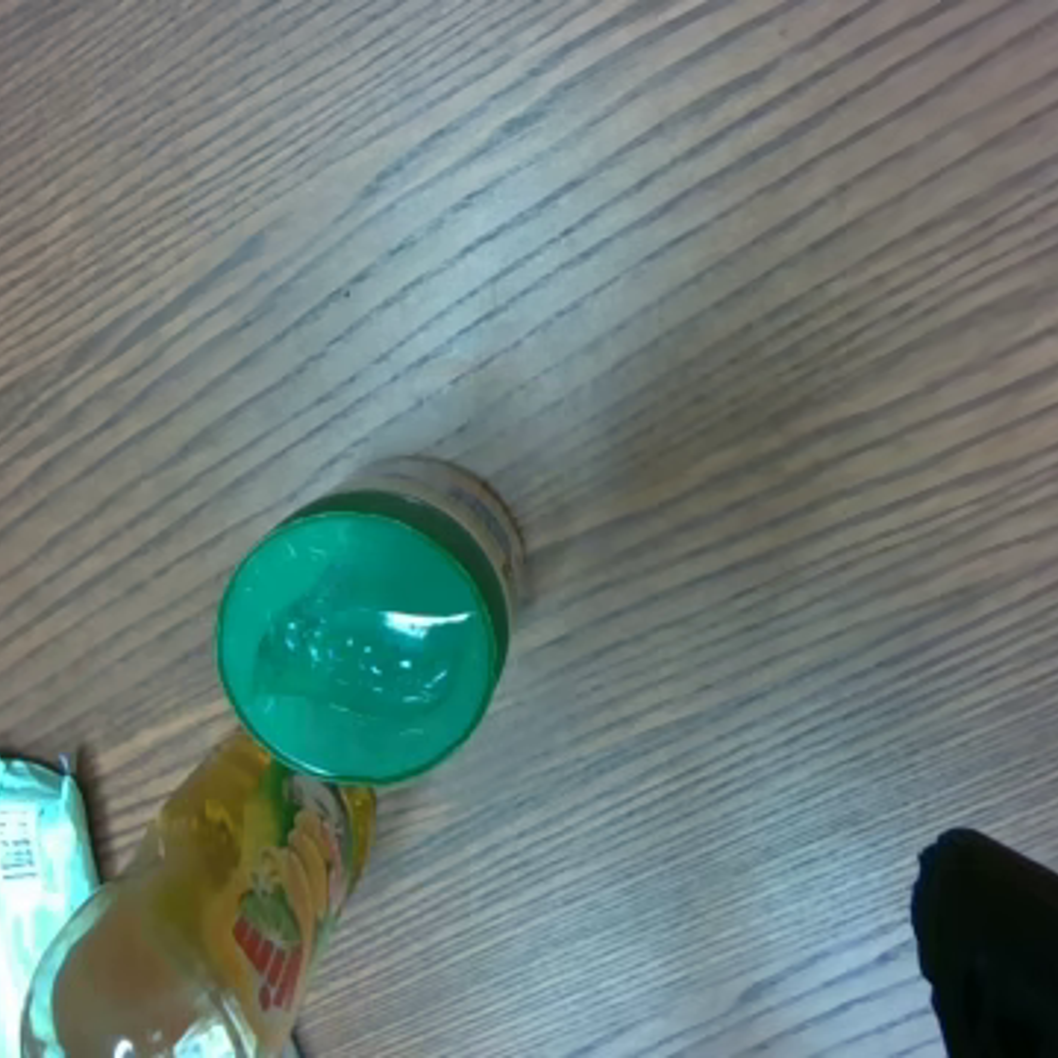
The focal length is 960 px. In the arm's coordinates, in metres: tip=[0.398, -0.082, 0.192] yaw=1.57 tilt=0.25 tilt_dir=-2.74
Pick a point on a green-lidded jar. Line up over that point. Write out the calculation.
Green-lidded jar: pixel (360, 645)
Going straight down, the gripper lands at: (531, 508)
Gap right in the image ≈ -0.034 m
Gap up in the image ≈ -0.016 m
Image right, in the arm's axes = (cos(yaw), sin(yaw)) = (cos(1.57), sin(1.57)) = (0.001, 1.000)
Image up, in the arm's axes = (-sin(yaw), cos(yaw)) = (-1.000, 0.001)
Move = gap right * image right + gap up * image up = -0.034 * (0.001, 1.000) + (-0.016) * (-1.000, 0.001) = (0.016, -0.034) m
New position = tip + move = (0.398, -0.082) + (0.016, -0.034) = (0.414, -0.116) m
Distance to move = sqrt(0.016^2 + (-0.034)^2) = 0.038 m
Lined up already (within 0.02 m)? 0.038 >= 0.02, so no
